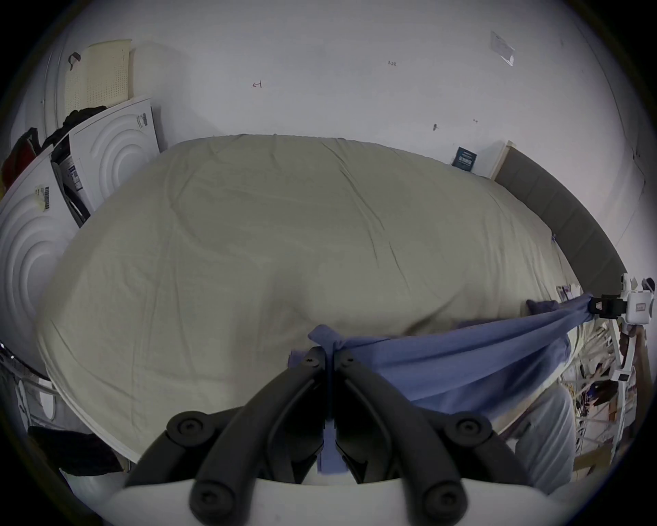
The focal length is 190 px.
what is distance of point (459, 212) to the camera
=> 485 mm
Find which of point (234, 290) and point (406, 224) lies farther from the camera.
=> Point (406, 224)
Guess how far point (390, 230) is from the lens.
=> 366 mm
